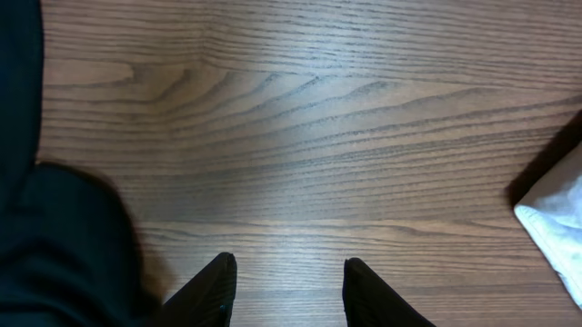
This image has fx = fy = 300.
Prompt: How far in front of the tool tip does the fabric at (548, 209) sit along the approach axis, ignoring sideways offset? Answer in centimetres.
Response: Approx. 14.2 centimetres.

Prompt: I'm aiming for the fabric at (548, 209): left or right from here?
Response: Right.

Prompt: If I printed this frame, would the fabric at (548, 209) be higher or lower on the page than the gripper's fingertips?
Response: Higher.

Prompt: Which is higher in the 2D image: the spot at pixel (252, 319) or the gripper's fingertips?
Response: The gripper's fingertips.

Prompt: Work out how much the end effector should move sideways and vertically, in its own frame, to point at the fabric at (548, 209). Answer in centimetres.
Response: Right 22.5 centimetres; down 7.5 centimetres.

